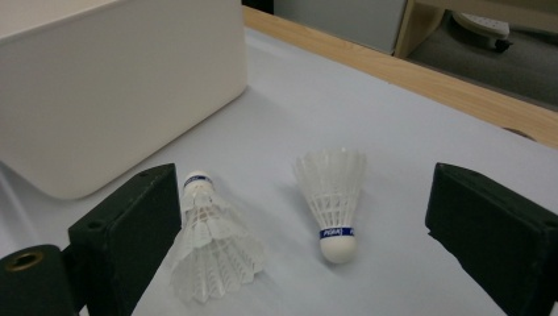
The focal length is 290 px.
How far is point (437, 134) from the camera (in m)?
0.298
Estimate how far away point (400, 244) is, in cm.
22.3
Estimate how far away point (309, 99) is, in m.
0.347
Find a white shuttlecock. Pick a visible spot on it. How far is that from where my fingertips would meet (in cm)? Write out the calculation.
Where the fingertips would meet: at (301, 179), depth ≈ 11.2 cm
White shuttlecock: at (328, 169), depth ≈ 21.0 cm
Ahead = object depth - fingertip depth = 21.0 - 11.2 = 9.8 cm
Right of the fingertips ≈ 2.8 cm
Down from the fingertips ≈ 0.0 cm
Straight-line distance = √(ahead² + right² + down²) = √(9.8² + 2.8² + 0.0²) = 10.2 cm
